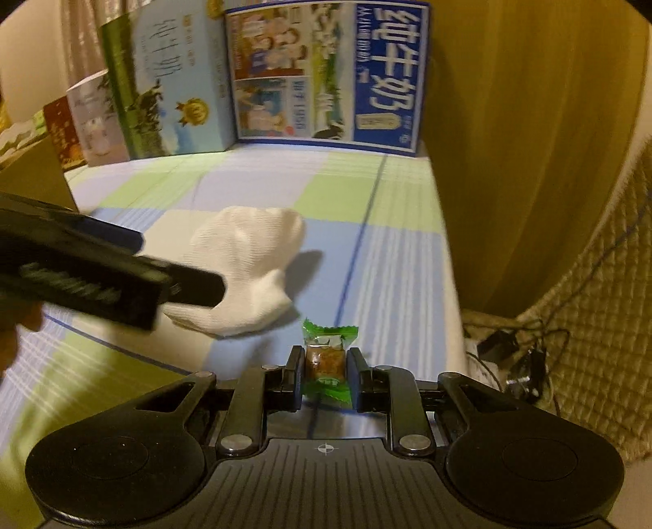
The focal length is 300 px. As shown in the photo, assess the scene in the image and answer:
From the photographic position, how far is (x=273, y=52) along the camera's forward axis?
32.9 cm

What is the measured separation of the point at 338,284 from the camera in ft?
0.738

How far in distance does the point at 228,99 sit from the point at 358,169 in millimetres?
232

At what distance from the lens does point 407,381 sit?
8.6 cm

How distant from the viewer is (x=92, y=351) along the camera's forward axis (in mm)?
179

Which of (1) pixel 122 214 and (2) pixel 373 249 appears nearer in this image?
(2) pixel 373 249

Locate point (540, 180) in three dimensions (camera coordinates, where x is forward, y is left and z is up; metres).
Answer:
(0.464, -0.423, 0.196)

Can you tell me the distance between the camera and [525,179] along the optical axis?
47.1 centimetres

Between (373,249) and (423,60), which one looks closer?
(373,249)

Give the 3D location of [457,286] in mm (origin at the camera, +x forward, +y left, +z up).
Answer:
(685, -316, -14)

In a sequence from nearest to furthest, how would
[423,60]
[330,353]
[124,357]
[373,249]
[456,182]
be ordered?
1. [330,353]
2. [124,357]
3. [373,249]
4. [423,60]
5. [456,182]

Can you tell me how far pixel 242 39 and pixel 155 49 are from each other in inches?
5.26

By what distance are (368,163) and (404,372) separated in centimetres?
33.7

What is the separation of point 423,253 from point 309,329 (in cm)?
14.3

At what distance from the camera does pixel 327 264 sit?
9.44 inches

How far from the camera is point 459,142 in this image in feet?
1.484

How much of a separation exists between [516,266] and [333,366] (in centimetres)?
66.3

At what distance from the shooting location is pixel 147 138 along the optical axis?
409 millimetres

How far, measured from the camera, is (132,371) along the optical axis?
0.559 ft

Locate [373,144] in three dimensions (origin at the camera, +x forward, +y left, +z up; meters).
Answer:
(0.396, -0.068, 0.193)

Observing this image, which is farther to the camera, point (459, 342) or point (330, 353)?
point (459, 342)

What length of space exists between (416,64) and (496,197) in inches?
12.80

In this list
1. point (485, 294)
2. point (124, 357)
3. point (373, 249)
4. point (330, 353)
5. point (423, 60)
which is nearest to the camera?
point (330, 353)
